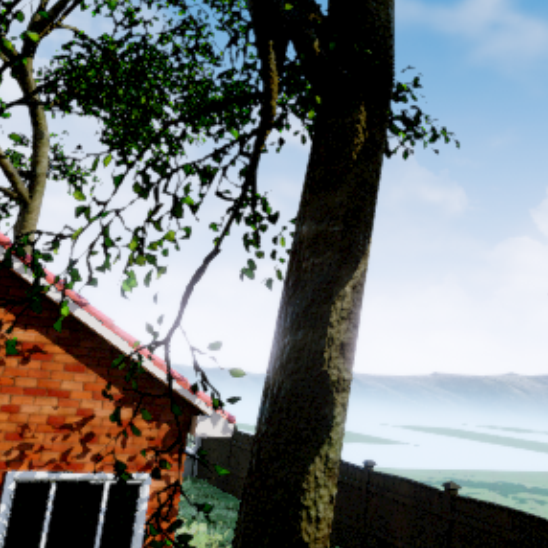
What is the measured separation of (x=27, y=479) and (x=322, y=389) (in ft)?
18.9

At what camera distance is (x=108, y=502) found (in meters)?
9.63

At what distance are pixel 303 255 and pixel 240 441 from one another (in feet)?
67.1

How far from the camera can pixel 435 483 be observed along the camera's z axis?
32270 millimetres

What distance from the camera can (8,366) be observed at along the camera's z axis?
9.23 metres

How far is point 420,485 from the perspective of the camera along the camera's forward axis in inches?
581

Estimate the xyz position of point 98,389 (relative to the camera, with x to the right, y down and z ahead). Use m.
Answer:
(-2.58, 1.71, 9.70)

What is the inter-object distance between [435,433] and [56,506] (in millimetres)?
76022

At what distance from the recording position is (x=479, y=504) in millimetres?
12956

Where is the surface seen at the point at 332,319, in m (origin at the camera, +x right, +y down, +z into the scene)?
(0.55, 0.38, 5.41)

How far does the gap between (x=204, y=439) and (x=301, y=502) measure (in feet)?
79.4

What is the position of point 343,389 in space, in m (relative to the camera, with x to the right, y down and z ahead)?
(0.65, 1.00, 5.43)

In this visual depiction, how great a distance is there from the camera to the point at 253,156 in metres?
3.90

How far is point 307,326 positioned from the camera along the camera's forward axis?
17.8 ft

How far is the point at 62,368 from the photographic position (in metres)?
9.52

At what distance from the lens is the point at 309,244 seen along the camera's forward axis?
5541mm

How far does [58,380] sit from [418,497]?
9300 millimetres
